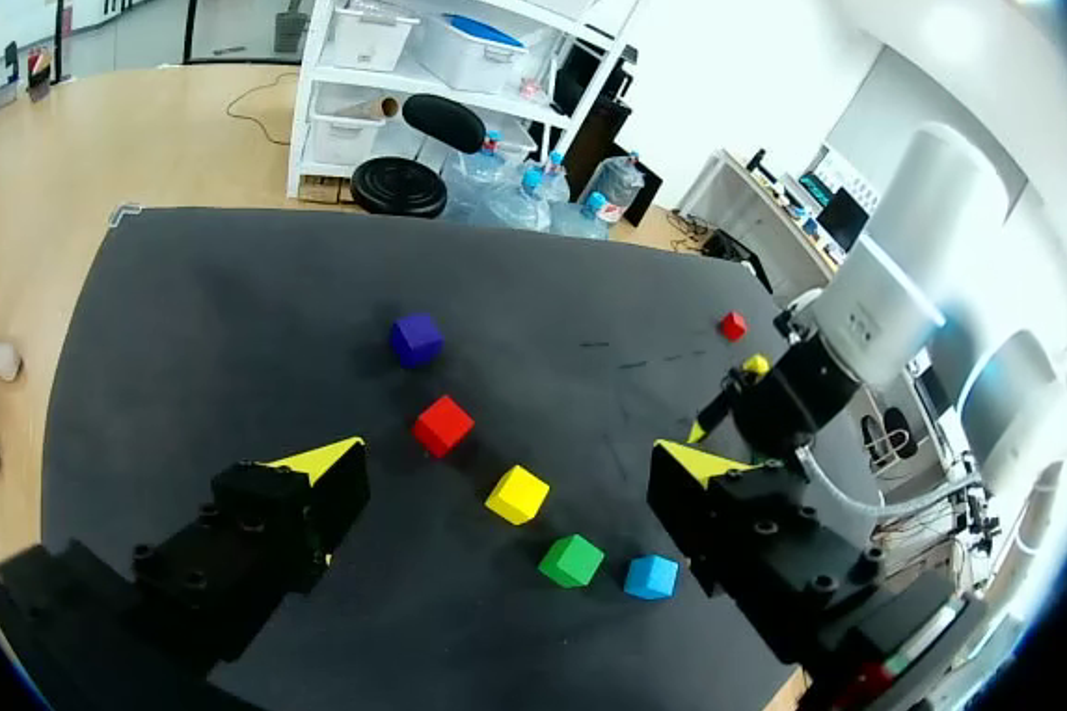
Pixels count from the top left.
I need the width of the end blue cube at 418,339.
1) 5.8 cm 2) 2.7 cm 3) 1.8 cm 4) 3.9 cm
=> 4)
